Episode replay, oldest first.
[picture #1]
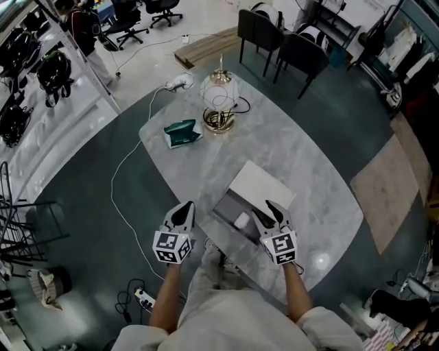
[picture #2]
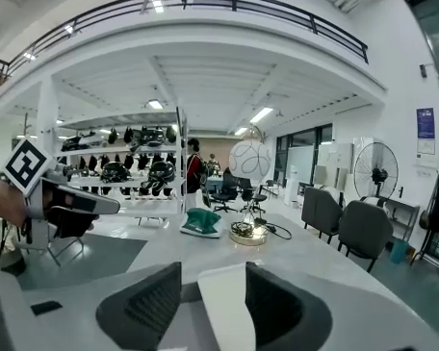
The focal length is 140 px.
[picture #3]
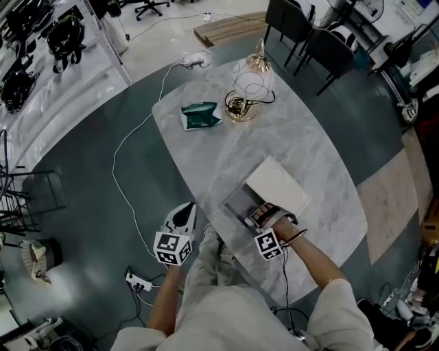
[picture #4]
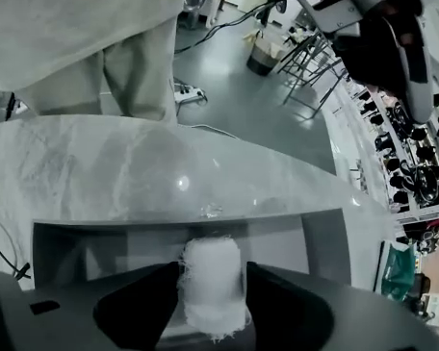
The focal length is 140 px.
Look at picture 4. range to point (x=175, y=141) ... 15 centimetres
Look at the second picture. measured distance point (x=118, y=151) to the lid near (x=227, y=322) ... 179 centimetres
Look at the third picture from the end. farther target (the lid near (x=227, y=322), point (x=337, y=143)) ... point (x=337, y=143)
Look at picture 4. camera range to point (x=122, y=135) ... 13 centimetres
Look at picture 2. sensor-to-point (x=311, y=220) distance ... 128 centimetres
